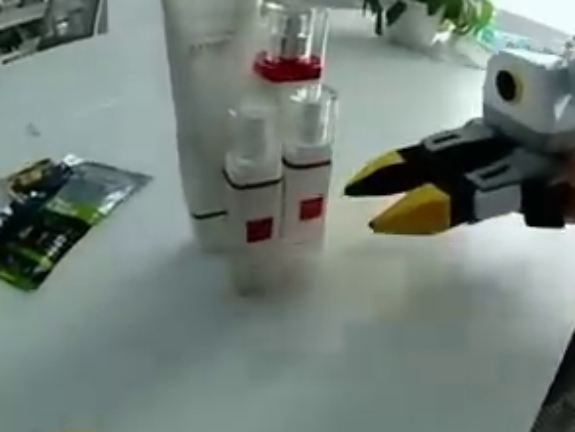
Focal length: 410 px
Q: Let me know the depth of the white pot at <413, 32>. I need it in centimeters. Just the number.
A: 90.8
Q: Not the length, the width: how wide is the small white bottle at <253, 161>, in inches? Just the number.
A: 1.2
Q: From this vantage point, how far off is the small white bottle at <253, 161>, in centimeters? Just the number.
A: 19.9
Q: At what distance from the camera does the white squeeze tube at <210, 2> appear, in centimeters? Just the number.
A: 17.7
